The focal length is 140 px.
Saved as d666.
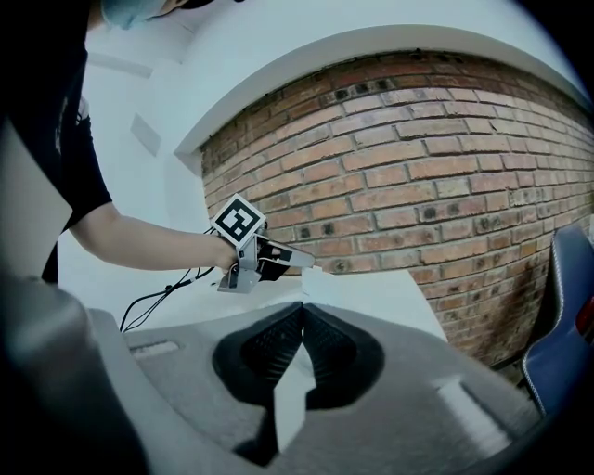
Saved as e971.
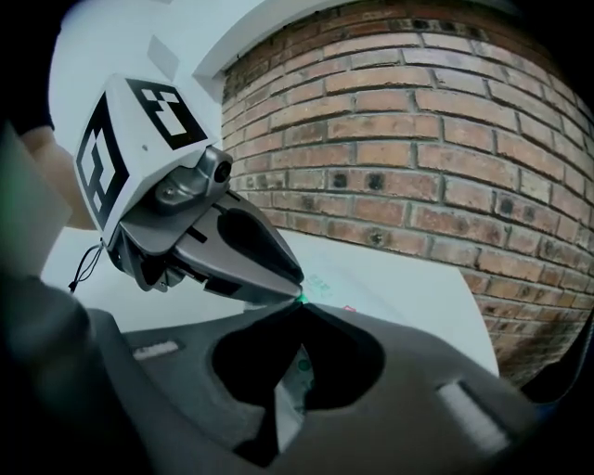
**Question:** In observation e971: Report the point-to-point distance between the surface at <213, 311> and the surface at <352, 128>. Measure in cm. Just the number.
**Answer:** 43.0

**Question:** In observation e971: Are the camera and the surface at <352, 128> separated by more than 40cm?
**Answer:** No.

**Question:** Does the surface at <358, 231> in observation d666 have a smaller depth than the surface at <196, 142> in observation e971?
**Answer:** No.

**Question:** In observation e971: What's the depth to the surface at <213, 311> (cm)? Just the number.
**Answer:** 17.6

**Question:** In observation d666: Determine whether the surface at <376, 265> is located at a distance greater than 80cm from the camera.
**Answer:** No.

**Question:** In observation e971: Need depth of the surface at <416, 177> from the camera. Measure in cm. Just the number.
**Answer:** 21.4

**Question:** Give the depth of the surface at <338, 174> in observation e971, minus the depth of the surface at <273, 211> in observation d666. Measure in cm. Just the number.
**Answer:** -19.4

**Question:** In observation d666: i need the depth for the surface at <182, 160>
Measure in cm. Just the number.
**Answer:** 55.2

